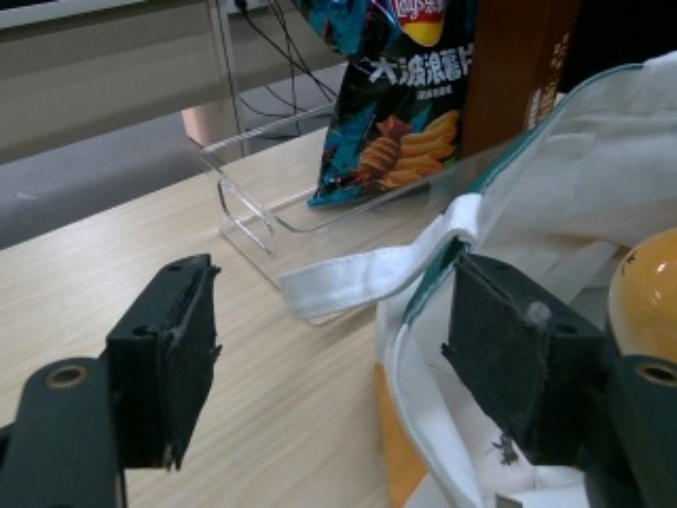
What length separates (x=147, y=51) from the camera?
1.368m

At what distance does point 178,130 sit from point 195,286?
7.597 ft

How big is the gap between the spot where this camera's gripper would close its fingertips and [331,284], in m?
0.095

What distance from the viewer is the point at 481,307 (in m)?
0.091

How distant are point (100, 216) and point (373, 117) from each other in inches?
10.94

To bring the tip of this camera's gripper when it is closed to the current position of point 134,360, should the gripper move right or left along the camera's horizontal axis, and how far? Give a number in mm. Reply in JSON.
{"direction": "left", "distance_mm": 30}

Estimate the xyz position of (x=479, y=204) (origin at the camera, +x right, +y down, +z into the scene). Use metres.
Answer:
(0.053, -0.019, 0.179)

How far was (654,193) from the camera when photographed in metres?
0.300

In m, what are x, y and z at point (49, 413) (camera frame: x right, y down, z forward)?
(-0.037, 0.020, 0.055)

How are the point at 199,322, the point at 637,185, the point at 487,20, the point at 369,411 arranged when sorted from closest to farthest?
the point at 199,322 → the point at 369,411 → the point at 637,185 → the point at 487,20

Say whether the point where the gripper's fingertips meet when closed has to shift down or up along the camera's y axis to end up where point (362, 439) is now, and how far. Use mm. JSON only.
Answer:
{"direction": "down", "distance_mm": 92}

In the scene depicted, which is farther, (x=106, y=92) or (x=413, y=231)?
(x=106, y=92)

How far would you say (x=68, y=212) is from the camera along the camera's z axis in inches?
64.01

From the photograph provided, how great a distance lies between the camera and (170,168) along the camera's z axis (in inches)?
73.98

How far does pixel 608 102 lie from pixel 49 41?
1423mm

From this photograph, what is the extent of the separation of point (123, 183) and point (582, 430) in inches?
77.41

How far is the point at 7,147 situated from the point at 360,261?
57.44 inches

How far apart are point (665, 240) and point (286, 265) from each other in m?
0.253

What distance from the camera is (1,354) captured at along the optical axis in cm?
29.7

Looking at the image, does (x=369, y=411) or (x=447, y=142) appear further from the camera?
(x=447, y=142)

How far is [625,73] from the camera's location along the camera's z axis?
9.63 inches

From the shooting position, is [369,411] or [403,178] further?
[403,178]

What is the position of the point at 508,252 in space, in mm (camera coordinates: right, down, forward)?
(117, -1, 330)

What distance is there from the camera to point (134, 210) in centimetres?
43.9

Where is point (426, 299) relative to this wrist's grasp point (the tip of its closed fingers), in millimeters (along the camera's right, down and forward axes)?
(29, 7, 40)

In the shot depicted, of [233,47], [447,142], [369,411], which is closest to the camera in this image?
[369,411]

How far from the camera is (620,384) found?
0.064m
